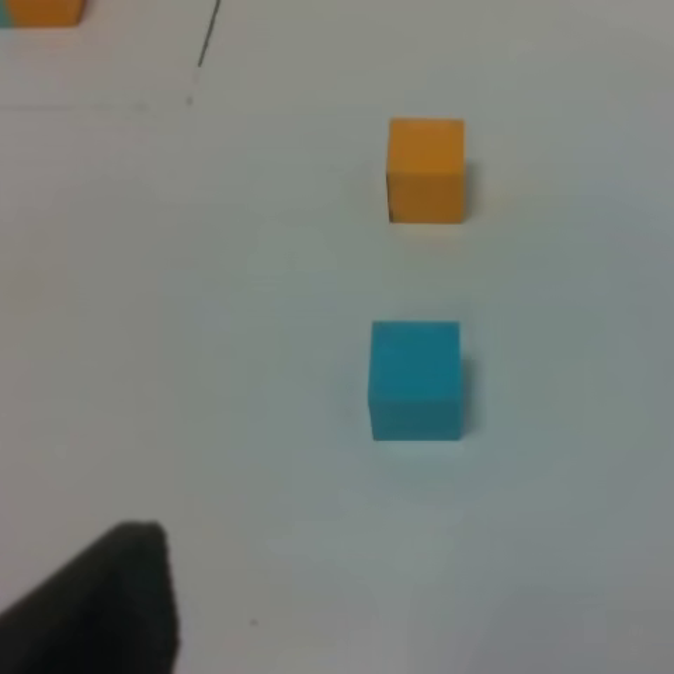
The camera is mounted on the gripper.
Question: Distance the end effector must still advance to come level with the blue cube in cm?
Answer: 23.9 cm.

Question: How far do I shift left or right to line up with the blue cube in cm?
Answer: It comes to 0.1 cm to the left.

